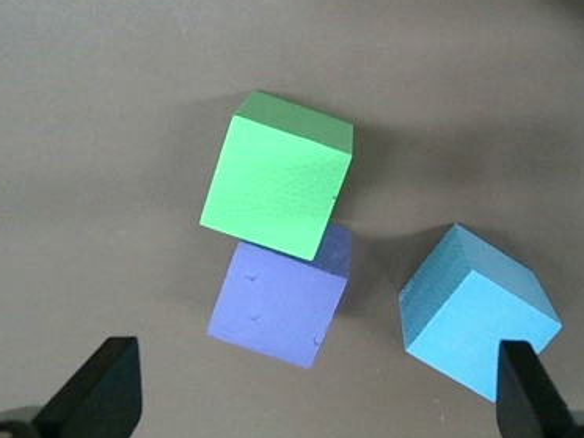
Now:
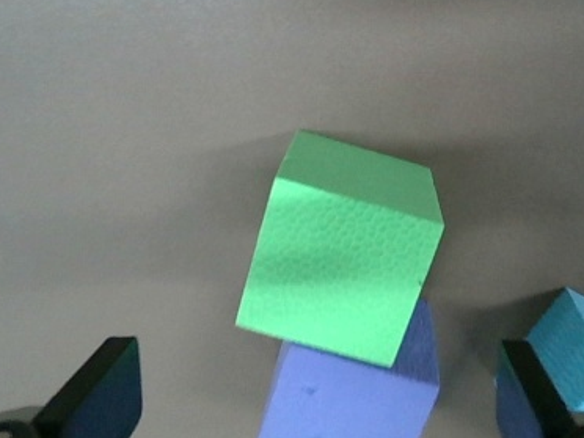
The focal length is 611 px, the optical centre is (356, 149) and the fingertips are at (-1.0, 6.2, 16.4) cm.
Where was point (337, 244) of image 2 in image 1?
[275, 166]
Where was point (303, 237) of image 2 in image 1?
[251, 160]
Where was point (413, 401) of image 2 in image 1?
[328, 290]
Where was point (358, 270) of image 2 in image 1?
[290, 186]
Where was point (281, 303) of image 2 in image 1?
[234, 209]
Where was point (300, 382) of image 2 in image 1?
[245, 271]
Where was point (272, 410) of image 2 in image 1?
[223, 293]
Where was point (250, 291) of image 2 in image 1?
[211, 198]
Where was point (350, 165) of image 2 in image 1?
[291, 113]
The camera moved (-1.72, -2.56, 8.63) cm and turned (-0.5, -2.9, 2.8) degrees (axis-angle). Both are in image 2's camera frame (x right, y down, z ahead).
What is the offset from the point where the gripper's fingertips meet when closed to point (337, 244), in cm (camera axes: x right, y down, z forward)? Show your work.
In image 1: (275, 166)
Lens distortion: small
With the camera's turn undone = (275, 166) rotated by (0.5, 2.9, -2.8) degrees = (307, 164)
Parallax in y = 164 − 244 = -80 px
Pixels from centre = 164 − 149 = 15 px
Depth = (focal length × move down − pixels from centre × move ahead) ÷ parallax = (611 × (-2.56) − 15 × 8.63) ÷ (-80) = (-1564.16 − 129.45) ÷ (-80) = -1693.61 ÷ (-80) = 21.2 cm
Right of the camera = (x − centre x) × depth ÷ focal length = (337 − 356) × 21.2 ÷ 611 = -0.7 cm
Down from the camera = (y − centre y) × depth ÷ focal length = (244 − 149) × 21.2 ÷ 611 = 3.3 cm
From the fingertips = (right, down, depth) − fingertips = (-0.7, 3.3, 21.2) − (-1.0, 6.2, 16.4) = (0.3, -2.9, 4.8) cm
Is that point where the fingertips would close? no
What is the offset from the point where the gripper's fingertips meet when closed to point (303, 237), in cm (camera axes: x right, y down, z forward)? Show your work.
In image 1: (251, 160)
Lens distortion: small
With the camera's turn undone = (251, 160) rotated by (0.5, 2.9, -2.8) degrees = (283, 159)
Parallax in y = 159 − 237 = -78 px
Pixels from centre = 159 − 149 = 10 px
Depth = (focal length × move down − pixels from centre × move ahead) ÷ parallax = (611 × (-2.56) − 10 × 8.63) ÷ (-78) = (-1564.16 − 86.3) ÷ (-78) = -1650.46 ÷ (-78) = 21.2 cm
Right of the camera = (x − centre x) × depth ÷ focal length = (303 − 356) × 21.2 ÷ 611 = -1.8 cm
Down from the camera = (y − centre y) × depth ÷ focal length = (237 − 149) × 21.2 ÷ 611 = 3.1 cm
From the fingertips = (right, down, depth) − fingertips = (-1.8, 3.1, 21.2) − (-1.0, 6.2, 16.4) = (-0.8, -3.1, 4.8) cm
Is that point where the fingertips would close? no
